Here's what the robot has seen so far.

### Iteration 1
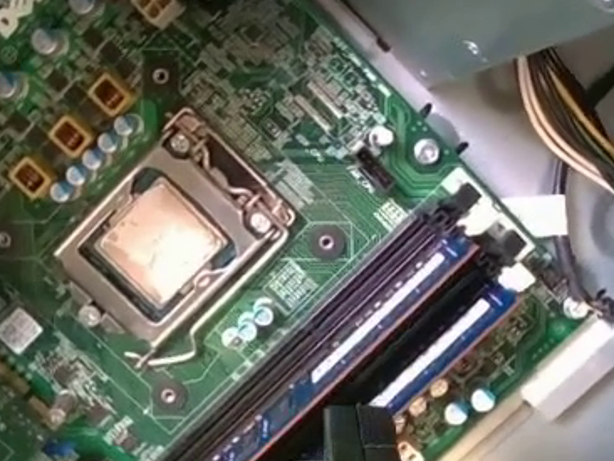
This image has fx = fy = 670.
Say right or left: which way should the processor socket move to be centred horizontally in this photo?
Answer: Right
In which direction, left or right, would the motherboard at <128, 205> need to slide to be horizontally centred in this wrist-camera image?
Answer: Right

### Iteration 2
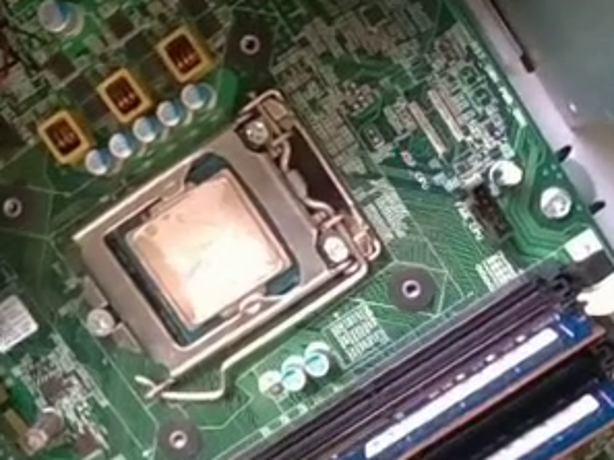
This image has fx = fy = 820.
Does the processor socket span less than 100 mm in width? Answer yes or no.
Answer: Yes
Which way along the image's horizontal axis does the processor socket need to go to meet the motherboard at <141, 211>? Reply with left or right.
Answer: Left
